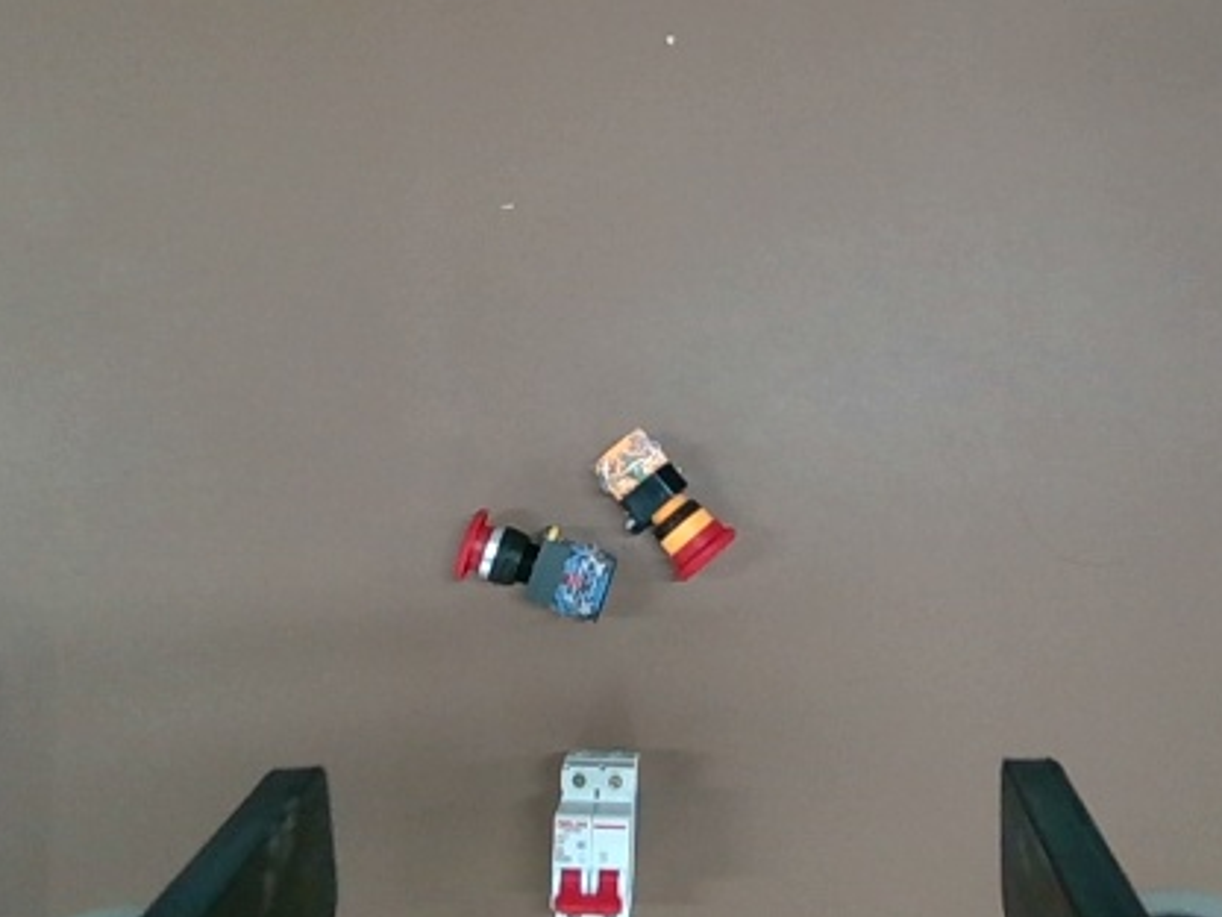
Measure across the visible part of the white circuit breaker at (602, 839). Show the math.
True size ≈ 3.7 cm
Endpoints: (553, 837), (632, 841)
Size in pixels = √((632 − 553)² + (841 − 837)²) = 79 px
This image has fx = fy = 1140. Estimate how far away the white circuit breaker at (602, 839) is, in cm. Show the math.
Depth = focal length × true size / size in pixels = 1140 × 3.7 / 79 = 53.4 cm
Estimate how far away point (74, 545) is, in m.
0.594
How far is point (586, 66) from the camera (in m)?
0.626
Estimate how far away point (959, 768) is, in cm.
59.8
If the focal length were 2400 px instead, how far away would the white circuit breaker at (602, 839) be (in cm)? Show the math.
Depth = focal length × true size / size in pixels = 2400 × 3.7 / 79 = 112.4 cm
